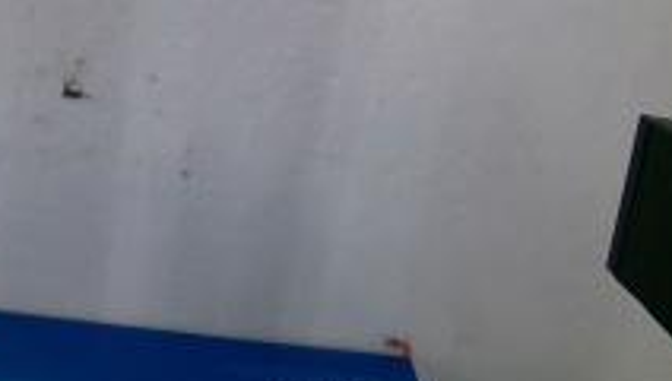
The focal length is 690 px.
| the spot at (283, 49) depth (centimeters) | 19.8 |
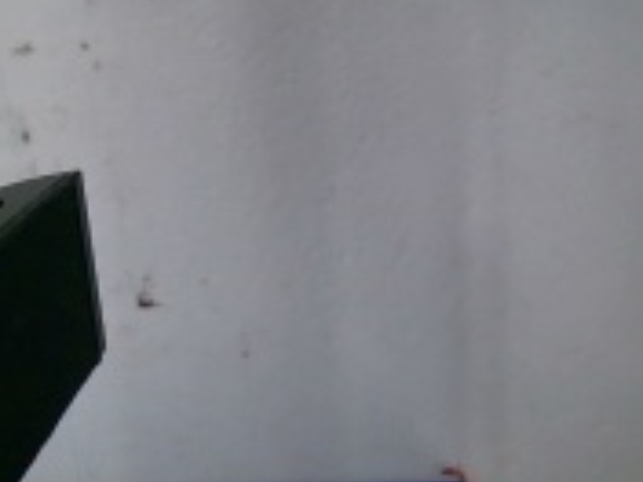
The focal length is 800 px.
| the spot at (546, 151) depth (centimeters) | 26.9 |
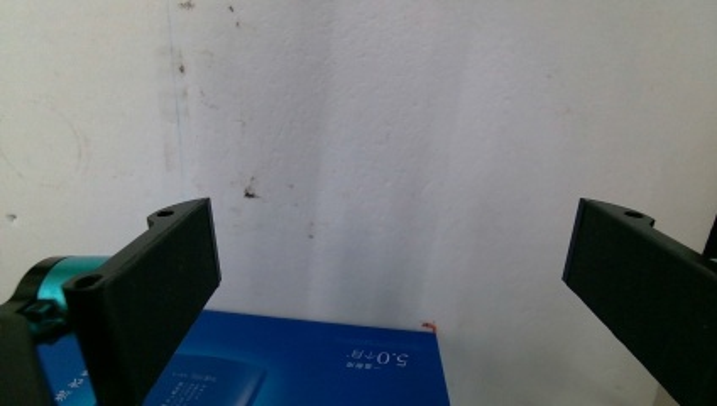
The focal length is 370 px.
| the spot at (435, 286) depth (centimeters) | 21.6 |
